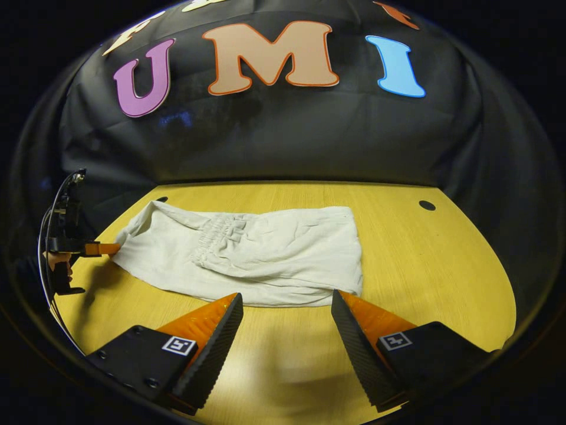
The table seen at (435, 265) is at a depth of 26 cm.
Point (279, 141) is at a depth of 51 cm.
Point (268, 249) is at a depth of 32 cm.
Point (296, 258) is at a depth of 30 cm.
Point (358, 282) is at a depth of 24 cm.
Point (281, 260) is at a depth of 30 cm.
